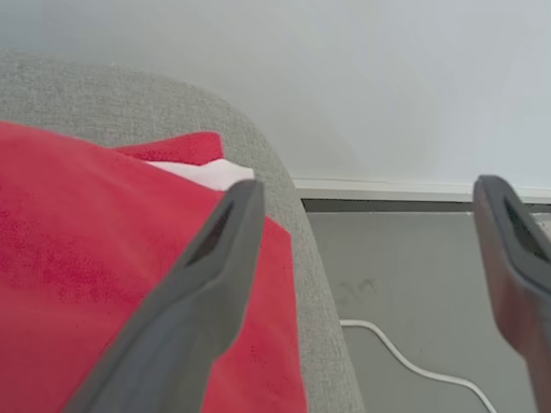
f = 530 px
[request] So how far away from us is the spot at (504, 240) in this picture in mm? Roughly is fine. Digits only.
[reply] 90
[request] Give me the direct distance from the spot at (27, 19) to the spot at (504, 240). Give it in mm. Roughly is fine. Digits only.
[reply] 391
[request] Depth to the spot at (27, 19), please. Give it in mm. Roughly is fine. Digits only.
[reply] 393
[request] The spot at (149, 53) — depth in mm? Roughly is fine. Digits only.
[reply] 428
